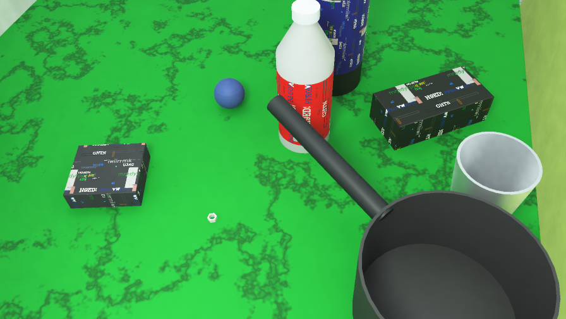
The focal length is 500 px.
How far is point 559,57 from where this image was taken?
3.896 feet

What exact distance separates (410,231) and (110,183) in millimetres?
349

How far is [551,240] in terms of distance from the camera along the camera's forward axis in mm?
1041

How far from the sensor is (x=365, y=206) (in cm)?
48.9

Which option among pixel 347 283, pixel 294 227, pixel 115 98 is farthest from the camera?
pixel 115 98

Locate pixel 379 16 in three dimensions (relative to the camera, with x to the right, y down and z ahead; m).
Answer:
(0.163, -0.242, 0.852)

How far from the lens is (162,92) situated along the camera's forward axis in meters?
0.739

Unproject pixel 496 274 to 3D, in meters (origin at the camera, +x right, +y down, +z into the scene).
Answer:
(0.223, 0.120, 0.527)

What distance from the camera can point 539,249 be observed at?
1.486ft

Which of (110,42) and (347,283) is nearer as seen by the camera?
(347,283)

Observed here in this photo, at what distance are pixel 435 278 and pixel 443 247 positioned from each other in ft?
0.130

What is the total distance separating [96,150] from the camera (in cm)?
62.9

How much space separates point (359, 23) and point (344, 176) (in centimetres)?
24.3

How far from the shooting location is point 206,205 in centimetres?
60.5

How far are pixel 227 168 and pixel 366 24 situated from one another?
0.263 m

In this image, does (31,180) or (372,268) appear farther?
(31,180)

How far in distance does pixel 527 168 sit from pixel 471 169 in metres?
0.060

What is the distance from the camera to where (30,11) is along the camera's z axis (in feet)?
2.898

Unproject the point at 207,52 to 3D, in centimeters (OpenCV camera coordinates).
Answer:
(-12.0, -16.9, 79.7)

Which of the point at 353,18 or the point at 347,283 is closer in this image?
the point at 347,283

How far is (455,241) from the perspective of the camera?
543 millimetres

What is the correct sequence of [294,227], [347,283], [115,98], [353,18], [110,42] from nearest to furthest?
[347,283] → [294,227] → [353,18] → [115,98] → [110,42]

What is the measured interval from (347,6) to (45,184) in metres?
0.435
